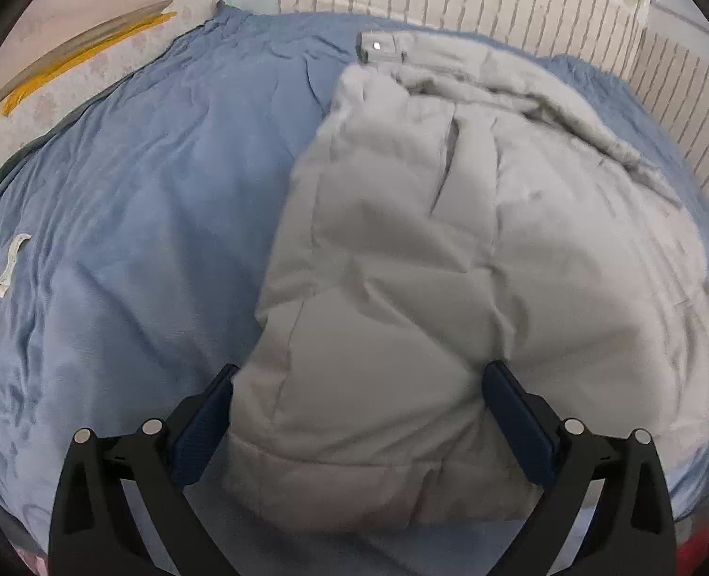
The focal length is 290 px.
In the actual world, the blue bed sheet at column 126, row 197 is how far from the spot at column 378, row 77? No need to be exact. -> 10 inches
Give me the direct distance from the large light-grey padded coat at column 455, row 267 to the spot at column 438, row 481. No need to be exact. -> 3 inches
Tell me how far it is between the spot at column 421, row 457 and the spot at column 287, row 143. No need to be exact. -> 10 inches
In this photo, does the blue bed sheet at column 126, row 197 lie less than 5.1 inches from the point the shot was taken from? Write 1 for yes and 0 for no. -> 0
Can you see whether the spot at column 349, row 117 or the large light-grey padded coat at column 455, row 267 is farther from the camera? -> the spot at column 349, row 117
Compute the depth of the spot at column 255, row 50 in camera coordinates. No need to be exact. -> 18 inches
